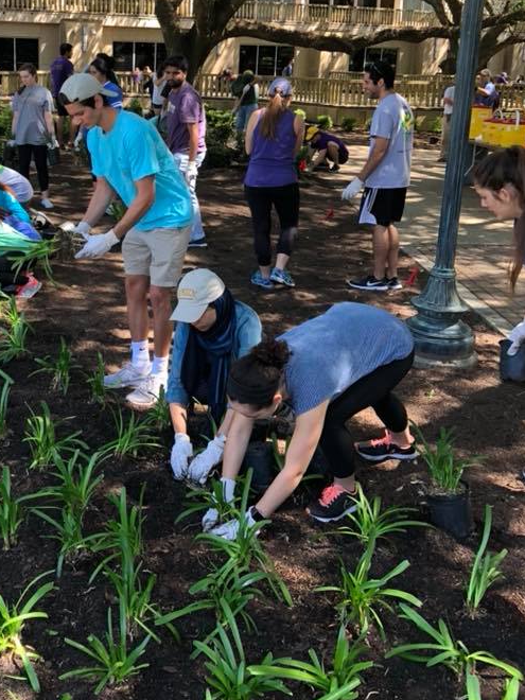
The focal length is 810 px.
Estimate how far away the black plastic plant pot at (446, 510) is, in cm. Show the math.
Opposite edges: (461, 488), (461, 540)
True span ≈ 19.3 cm
Apparent span = 540 − 488 = 52 px
Distance = focal length × true span / apparent span = 810 × 19.3 / 52 = 300.6 cm
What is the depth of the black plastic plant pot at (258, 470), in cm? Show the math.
Opposite edges: (259, 441), (259, 494)
True span ≈ 21.0 cm
Apparent span = 494 − 441 = 53 px
Distance = focal length × true span / apparent span = 810 × 21.0 / 53 = 320.9 cm
